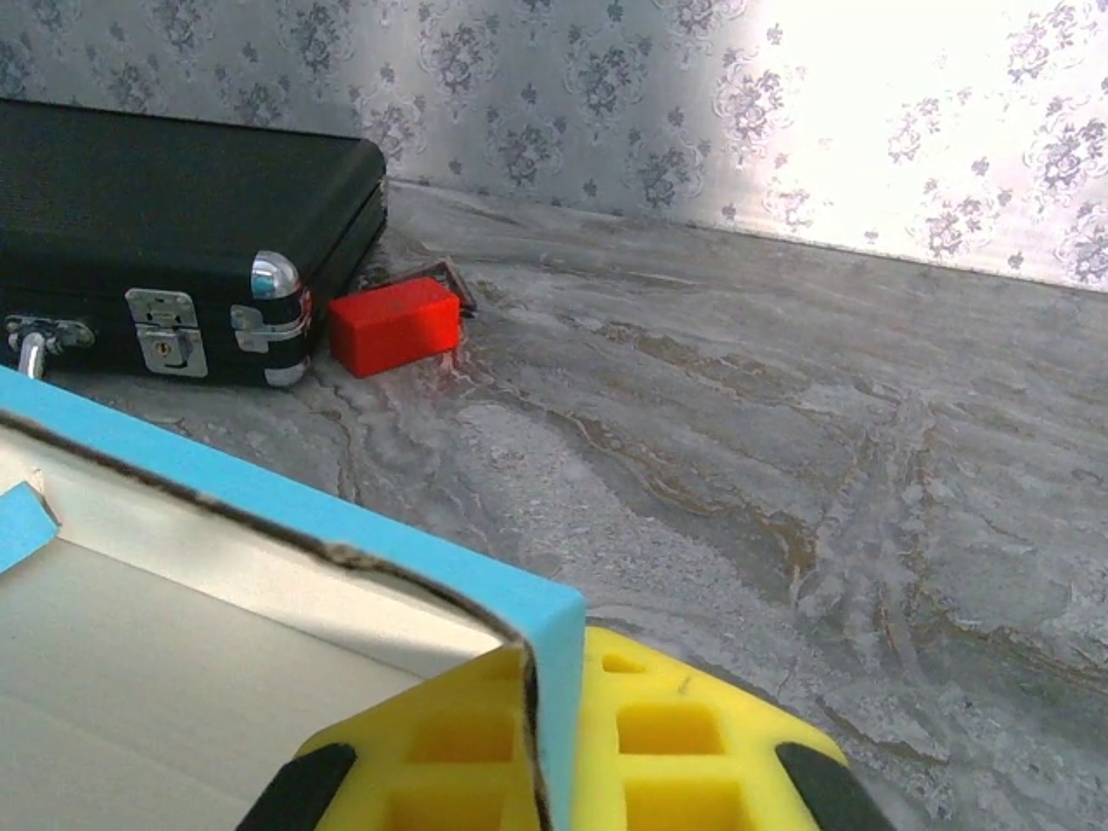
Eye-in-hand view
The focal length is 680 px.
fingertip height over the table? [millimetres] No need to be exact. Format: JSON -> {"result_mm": 108}
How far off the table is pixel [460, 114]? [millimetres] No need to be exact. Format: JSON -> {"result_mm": 57}
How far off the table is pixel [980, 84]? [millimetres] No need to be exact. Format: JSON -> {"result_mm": 132}
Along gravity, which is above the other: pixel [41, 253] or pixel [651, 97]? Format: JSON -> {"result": "pixel [651, 97]"}
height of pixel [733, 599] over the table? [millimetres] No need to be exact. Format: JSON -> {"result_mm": 0}
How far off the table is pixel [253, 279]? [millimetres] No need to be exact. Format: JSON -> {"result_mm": 60}
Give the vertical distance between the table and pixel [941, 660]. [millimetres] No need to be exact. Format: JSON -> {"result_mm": 0}
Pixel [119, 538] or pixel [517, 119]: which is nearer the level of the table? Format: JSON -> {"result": "pixel [119, 538]"}
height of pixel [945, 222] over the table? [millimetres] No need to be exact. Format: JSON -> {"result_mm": 33}
